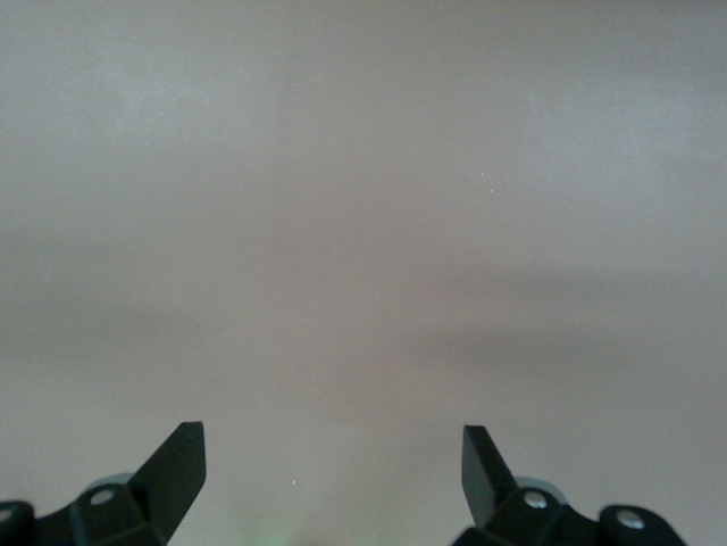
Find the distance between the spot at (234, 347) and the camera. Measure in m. 0.563 m
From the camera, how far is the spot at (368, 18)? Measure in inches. 18.7 in
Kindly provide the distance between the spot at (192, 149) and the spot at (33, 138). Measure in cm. 18.1 cm
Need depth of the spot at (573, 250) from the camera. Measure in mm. 537 mm
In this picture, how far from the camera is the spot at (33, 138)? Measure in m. 0.498 m
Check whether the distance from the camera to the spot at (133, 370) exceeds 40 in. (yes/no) no
